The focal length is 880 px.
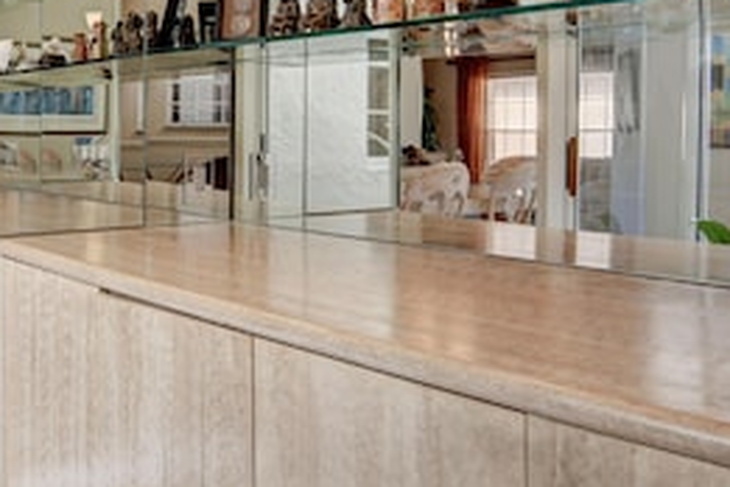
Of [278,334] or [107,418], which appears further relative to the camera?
[107,418]

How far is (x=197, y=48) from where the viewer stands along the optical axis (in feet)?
7.31

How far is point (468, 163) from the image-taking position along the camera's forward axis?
5.77 ft

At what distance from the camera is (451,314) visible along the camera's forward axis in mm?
1259

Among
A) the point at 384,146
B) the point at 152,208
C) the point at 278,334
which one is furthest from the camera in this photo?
the point at 152,208

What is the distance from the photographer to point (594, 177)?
1.55 metres

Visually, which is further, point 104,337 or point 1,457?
point 1,457

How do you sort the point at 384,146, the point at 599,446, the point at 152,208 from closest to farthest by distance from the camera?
the point at 599,446, the point at 384,146, the point at 152,208

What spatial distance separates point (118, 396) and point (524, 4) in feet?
3.27

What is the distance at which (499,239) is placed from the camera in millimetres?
1723

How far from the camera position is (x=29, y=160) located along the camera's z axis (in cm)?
228

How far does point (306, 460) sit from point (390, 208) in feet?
2.65

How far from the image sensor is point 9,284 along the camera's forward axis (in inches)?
78.2

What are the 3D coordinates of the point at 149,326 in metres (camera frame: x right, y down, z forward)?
(-0.37, 0.14, 1.51)

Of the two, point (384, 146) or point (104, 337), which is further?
point (384, 146)

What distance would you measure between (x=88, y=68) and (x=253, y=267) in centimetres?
108

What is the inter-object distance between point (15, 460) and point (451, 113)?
4.11ft

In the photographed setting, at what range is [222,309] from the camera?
1335 mm

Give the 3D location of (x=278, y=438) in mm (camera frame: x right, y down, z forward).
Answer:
(-127, 265, 1279)

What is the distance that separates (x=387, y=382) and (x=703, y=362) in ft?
1.14

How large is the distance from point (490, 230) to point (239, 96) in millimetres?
881

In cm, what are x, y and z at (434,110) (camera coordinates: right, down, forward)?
(14, -27, 179)

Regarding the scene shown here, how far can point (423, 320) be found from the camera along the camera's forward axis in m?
1.23
